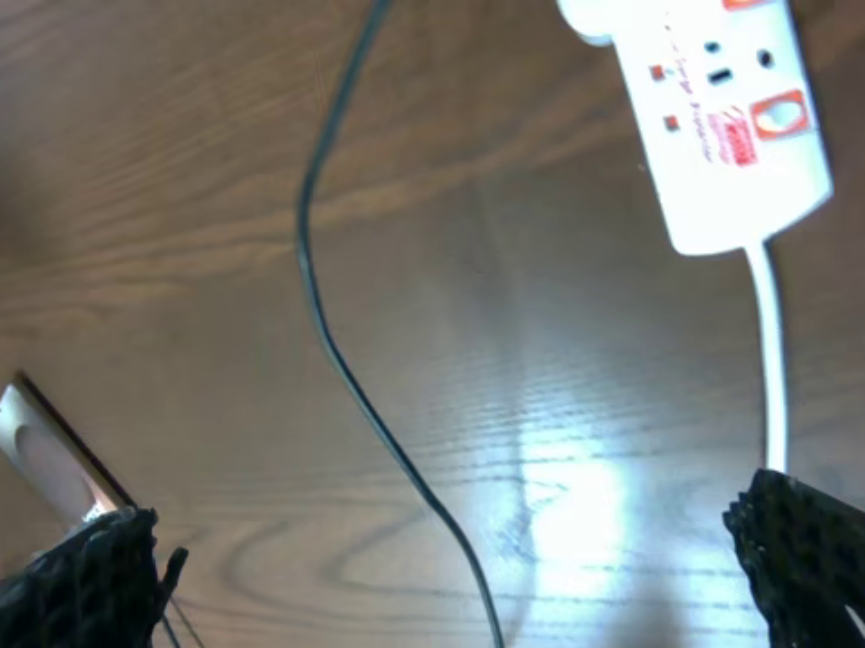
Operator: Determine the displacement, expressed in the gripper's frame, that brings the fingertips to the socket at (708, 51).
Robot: Right: 11.7cm, up: 7.3cm, forward: 19.7cm.
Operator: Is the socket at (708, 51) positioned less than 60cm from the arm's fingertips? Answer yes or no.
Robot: Yes.
